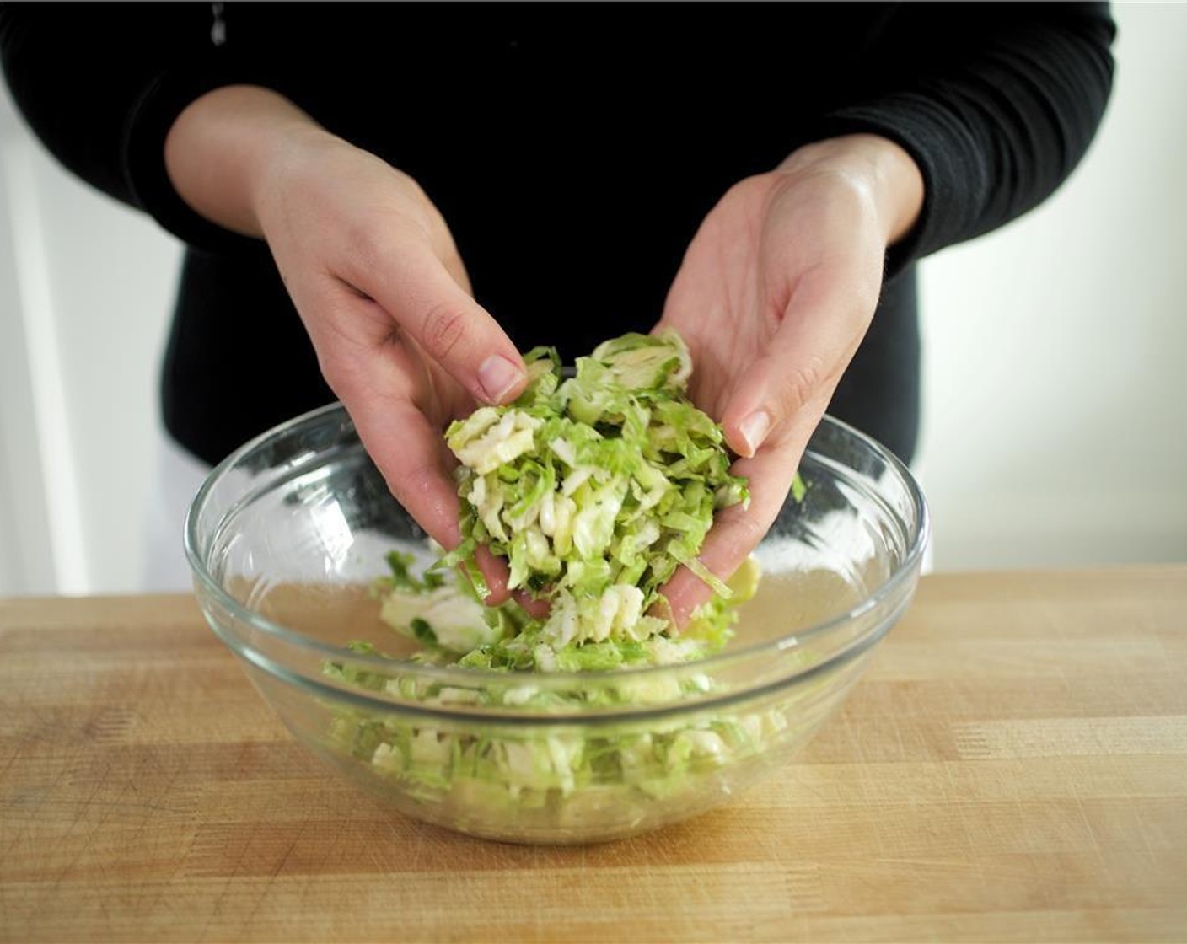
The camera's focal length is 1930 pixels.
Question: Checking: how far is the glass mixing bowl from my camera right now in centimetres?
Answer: 60.9 cm

